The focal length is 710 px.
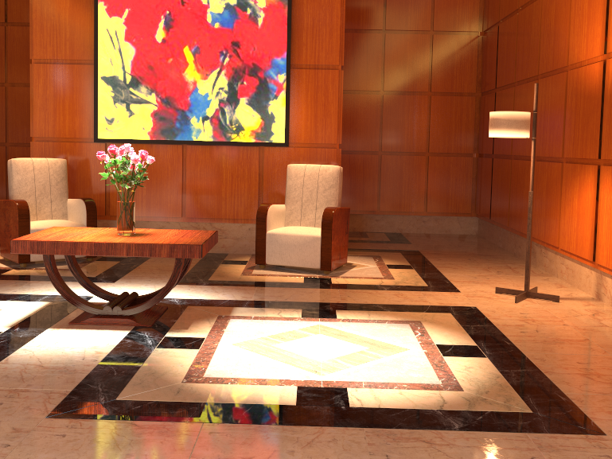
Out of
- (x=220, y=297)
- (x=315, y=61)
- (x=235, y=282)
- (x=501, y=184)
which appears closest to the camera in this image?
(x=220, y=297)

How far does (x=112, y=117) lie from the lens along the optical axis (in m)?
7.13

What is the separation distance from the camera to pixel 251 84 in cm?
709

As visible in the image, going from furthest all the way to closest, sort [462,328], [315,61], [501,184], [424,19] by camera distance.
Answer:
1. [424,19]
2. [501,184]
3. [315,61]
4. [462,328]

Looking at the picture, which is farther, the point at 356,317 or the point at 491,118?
the point at 491,118

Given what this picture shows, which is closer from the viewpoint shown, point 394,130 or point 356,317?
point 356,317

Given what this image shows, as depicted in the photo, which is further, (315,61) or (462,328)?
(315,61)

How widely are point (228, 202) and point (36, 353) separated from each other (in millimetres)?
3685

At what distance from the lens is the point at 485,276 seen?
6.44m

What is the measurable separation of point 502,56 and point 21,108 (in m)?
6.24

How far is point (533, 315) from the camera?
4.97 metres

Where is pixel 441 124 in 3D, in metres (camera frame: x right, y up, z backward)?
(1.80, 1.40, -9.34)

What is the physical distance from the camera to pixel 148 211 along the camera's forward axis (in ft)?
24.0

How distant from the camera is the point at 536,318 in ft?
16.0

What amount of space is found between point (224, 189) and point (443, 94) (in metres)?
3.64

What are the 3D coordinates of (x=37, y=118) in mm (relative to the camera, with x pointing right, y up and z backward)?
(-2781, 1151, -7206)

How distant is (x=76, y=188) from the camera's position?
729 cm

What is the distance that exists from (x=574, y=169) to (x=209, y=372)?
3.84 meters

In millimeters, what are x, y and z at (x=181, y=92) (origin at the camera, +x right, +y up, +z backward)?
(-1272, 1393, -7102)

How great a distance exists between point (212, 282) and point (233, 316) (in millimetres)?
1147

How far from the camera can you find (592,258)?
18.2 ft

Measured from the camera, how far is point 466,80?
9270 mm

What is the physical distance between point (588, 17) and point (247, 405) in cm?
436
